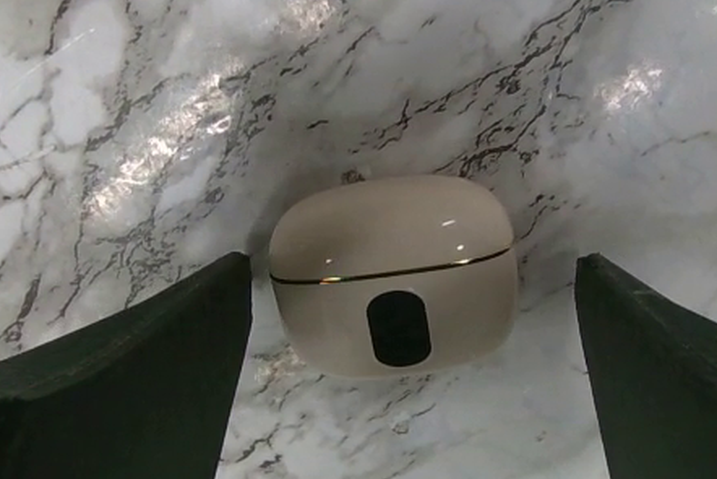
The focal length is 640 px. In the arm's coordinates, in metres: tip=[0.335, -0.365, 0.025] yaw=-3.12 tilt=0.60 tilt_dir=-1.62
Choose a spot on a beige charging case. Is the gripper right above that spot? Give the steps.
Beige charging case: at (391, 270)
Spot straight below the gripper: (413, 268)
Gap right in the image ≈ -0.005 m
Gap up in the image ≈ 0.008 m
Image right, in the arm's axes = (cos(yaw), sin(yaw)) = (cos(-3.12), sin(-3.12)) = (-1.000, -0.022)
Image up, in the arm's axes = (-sin(yaw), cos(yaw)) = (0.022, -1.000)
Move = gap right × image right + gap up × image up = -0.005 × (-1.000, -0.022) + 0.008 × (0.022, -1.000) = (0.005, -0.008) m
New position = tip + move = (0.335, -0.365) + (0.005, -0.008) = (0.340, -0.373) m
Distance to move = √(0.005² + (-0.008)²) = 0.009 m
Lined up (within 0.02 m)? 0.009 < 0.02, so yes
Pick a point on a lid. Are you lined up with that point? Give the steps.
Lid: at (394, 224)
Spot straight below the gripper: (413, 268)
Gap right in the image ≈ -0.004 m
Gap up in the image ≈ 0.016 m
Image right, in the arm's axes = (cos(yaw), sin(yaw)) = (cos(-3.12), sin(-3.12)) = (-1.000, -0.022)
Image up, in the arm's axes = (-sin(yaw), cos(yaw)) = (0.022, -1.000)
Move = gap right × image right + gap up × image up = -0.004 × (-1.000, -0.022) + 0.016 × (0.022, -1.000) = (0.004, -0.016) m
New position = tip + move = (0.335, -0.365) + (0.004, -0.016) = (0.339, -0.381) m
Distance to move = √(0.004² + (-0.016)²) = 0.016 m
Lined up (within 0.02 m)? 0.016 < 0.02, so yes
